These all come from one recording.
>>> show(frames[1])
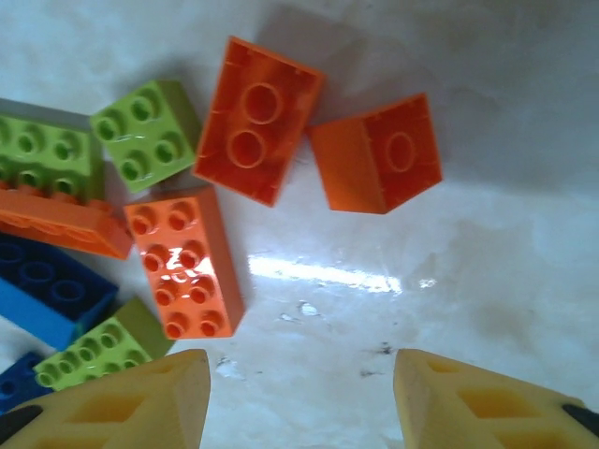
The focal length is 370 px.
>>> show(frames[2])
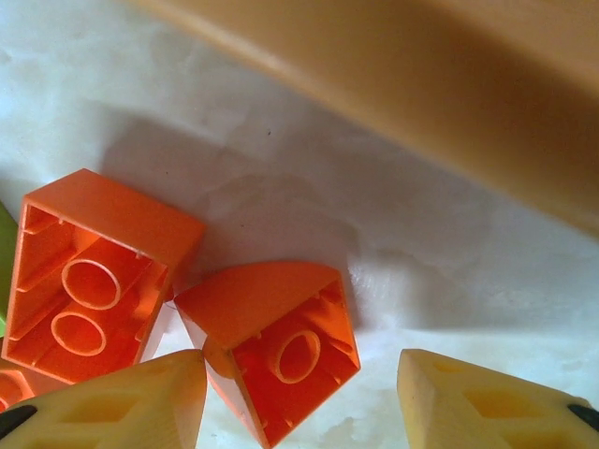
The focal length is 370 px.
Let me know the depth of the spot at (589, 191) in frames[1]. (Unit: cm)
13.4 centimetres
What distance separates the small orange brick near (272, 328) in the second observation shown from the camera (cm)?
8.1 centimetres
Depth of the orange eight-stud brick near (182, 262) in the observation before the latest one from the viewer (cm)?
14.7 centimetres
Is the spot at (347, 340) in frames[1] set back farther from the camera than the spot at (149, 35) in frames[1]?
Yes
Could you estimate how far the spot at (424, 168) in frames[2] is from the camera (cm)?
8.3 centimetres
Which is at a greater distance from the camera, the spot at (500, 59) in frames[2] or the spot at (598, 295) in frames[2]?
The spot at (598, 295) in frames[2]
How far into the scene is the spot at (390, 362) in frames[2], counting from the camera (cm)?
10.9 centimetres
